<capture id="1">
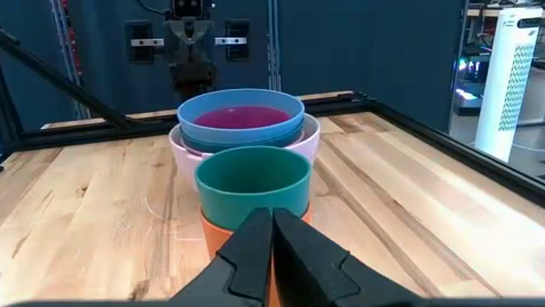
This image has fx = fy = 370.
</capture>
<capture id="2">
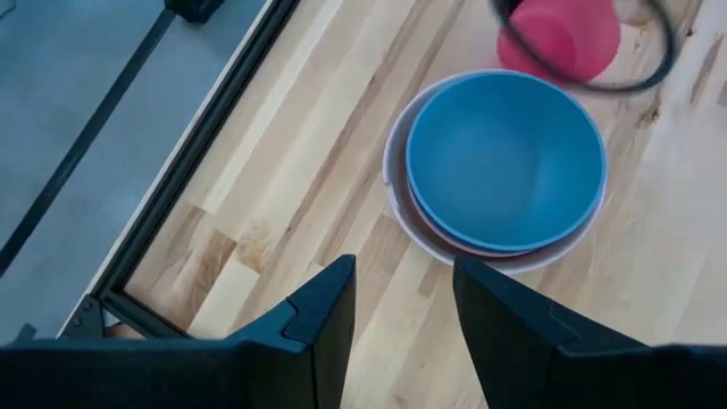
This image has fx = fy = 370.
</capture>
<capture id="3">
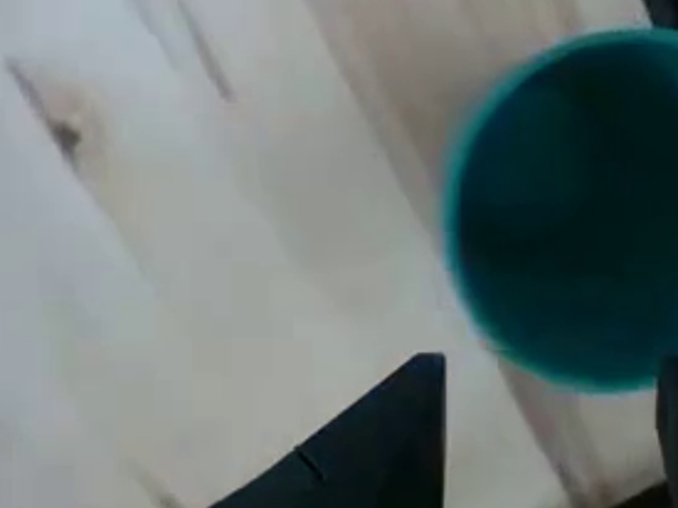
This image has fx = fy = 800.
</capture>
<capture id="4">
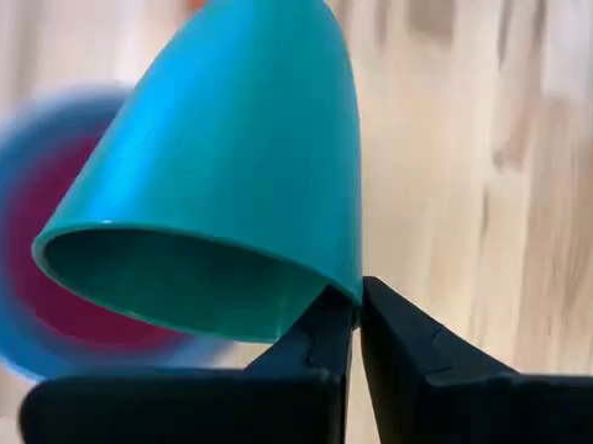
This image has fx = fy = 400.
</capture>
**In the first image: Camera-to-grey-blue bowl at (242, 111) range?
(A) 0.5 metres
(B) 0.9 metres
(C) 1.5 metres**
(A) 0.5 metres

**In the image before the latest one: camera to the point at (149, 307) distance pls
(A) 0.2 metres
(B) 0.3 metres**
(B) 0.3 metres

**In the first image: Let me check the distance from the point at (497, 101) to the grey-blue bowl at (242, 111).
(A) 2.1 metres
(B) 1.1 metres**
(A) 2.1 metres

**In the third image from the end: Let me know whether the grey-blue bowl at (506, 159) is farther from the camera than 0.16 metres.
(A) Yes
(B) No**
(A) Yes

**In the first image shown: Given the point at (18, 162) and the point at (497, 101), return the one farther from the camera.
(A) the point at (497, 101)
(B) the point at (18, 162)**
(A) the point at (497, 101)

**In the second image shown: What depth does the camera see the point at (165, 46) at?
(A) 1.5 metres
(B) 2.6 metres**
(A) 1.5 metres

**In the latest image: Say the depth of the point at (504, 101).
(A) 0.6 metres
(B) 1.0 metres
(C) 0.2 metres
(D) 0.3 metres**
(D) 0.3 metres

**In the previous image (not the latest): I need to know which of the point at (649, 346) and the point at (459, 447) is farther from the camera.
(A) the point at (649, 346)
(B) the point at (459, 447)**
(B) the point at (459, 447)

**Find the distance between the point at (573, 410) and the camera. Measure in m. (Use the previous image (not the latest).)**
0.3 metres

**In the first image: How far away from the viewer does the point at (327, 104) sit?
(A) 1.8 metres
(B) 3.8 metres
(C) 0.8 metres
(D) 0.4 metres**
(C) 0.8 metres

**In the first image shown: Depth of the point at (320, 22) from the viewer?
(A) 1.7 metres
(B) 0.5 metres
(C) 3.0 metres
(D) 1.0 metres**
(A) 1.7 metres

